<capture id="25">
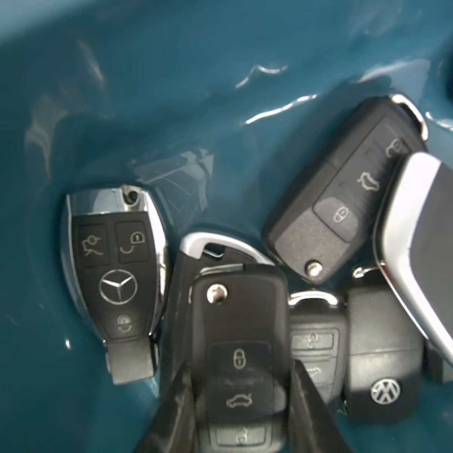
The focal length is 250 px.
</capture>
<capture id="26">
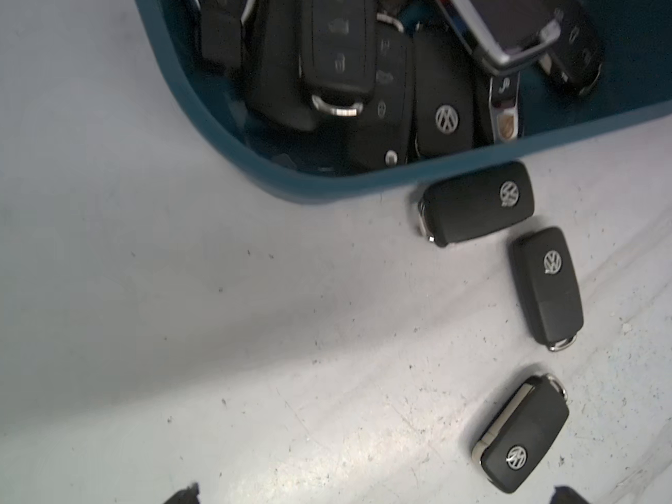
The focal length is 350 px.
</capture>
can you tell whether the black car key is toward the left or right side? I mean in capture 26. right
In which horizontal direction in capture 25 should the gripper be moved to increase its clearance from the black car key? right
